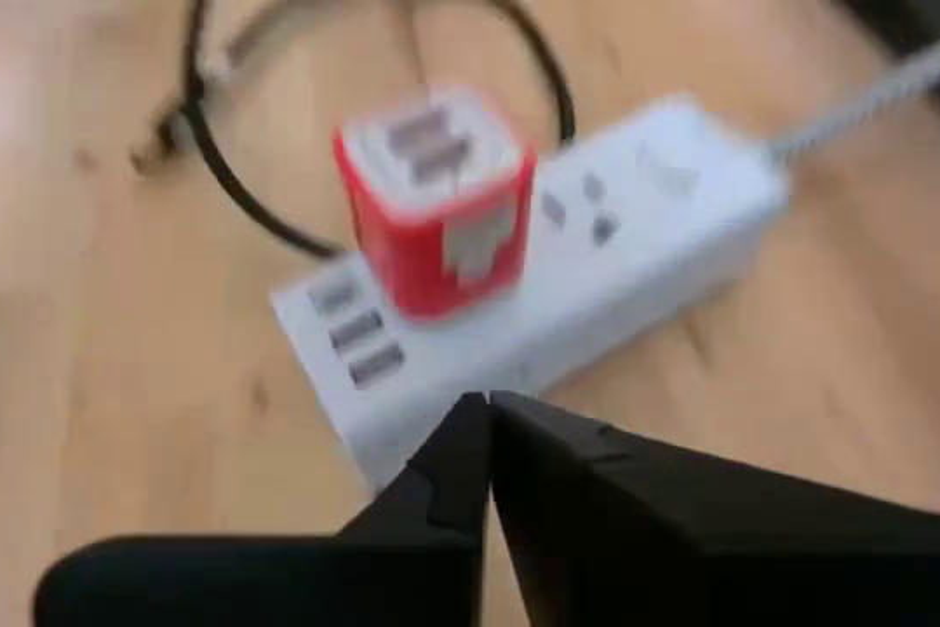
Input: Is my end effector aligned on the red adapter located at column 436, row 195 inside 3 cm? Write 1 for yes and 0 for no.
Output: 0
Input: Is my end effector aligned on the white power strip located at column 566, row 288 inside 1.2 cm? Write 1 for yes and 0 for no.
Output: 0
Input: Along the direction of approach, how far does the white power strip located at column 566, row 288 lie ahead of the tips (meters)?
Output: It's 0.033 m.
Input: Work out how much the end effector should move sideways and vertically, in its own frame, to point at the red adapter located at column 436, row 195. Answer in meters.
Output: Go 0.009 m left and 0.040 m up.
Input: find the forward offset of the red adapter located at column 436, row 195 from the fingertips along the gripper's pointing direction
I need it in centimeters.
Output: Estimated 1.1 cm.
